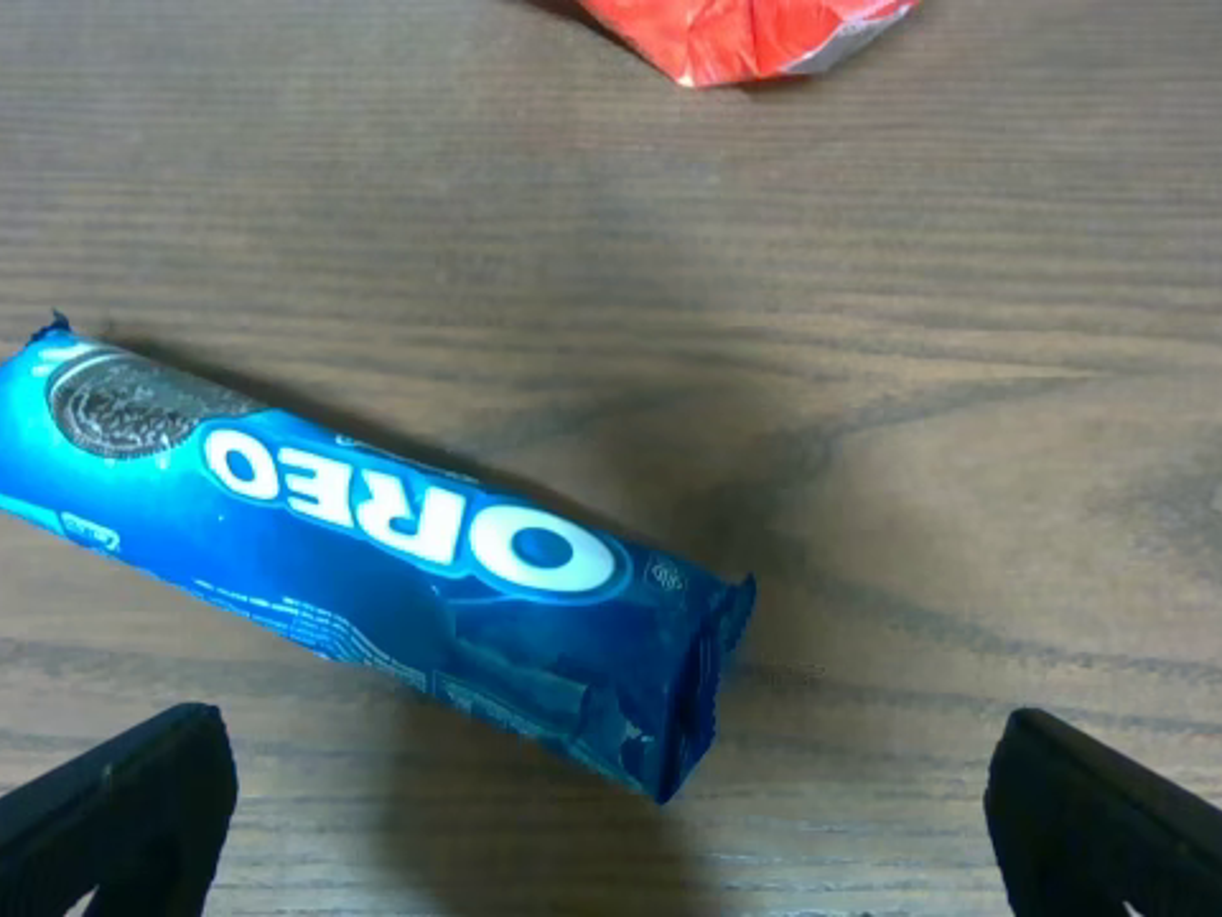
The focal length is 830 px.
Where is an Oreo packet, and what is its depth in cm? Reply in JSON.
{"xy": [398, 564], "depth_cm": 16.1}
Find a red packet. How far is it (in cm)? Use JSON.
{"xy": [759, 54], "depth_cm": 23.2}
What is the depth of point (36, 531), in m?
0.206
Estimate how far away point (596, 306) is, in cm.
22.5
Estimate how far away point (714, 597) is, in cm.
16.8
